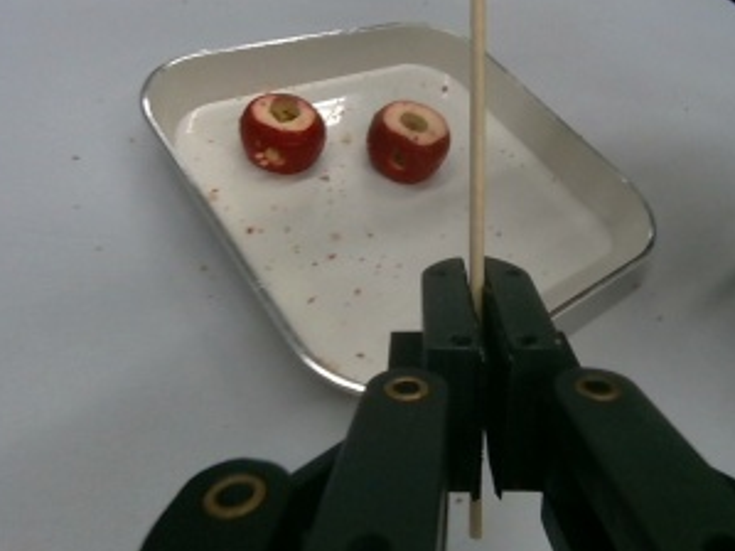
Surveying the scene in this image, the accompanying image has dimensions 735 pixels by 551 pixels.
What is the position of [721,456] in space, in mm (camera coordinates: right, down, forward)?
(113, 58, 159)

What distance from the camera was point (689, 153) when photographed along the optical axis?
0.261 m

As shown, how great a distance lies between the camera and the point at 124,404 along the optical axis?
14.0cm

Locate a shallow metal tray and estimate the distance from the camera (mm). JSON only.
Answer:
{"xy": [618, 212], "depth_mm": 206}

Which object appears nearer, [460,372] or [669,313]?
[460,372]

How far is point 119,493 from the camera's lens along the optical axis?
12.8cm

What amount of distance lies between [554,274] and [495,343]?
0.403ft

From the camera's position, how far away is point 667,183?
0.794ft

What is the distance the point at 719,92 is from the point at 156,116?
1.048 ft

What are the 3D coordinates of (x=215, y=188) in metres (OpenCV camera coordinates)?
(-0.051, -0.029, 0.184)

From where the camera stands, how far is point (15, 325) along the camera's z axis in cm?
14.8

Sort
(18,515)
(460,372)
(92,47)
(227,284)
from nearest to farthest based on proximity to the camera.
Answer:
(460,372), (18,515), (227,284), (92,47)

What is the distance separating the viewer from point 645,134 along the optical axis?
26.4cm

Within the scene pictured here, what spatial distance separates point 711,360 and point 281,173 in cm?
16.8

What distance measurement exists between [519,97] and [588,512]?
0.205 metres

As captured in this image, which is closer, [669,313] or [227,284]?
[227,284]

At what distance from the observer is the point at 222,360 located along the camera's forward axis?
0.497 feet

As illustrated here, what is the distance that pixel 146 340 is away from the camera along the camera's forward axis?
15.1 cm
